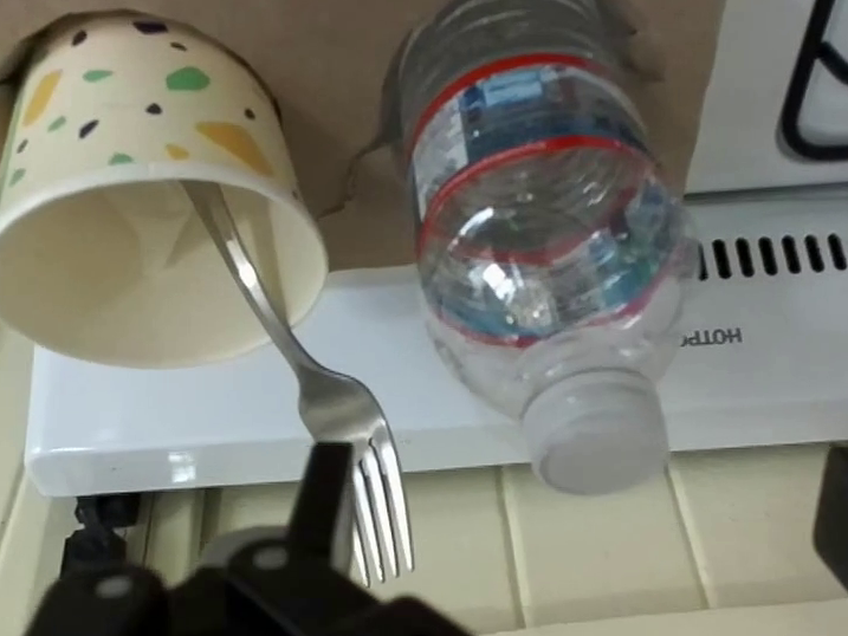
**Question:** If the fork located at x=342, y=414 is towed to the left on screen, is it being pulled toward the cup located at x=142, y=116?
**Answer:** Yes.

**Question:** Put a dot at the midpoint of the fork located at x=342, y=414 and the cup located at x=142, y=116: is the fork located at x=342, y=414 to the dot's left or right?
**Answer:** Right.

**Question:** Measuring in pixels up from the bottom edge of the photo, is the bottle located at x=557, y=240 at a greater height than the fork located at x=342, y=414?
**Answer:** Yes.

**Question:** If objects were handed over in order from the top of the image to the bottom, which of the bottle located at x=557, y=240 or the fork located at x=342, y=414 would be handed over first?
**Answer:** The bottle.

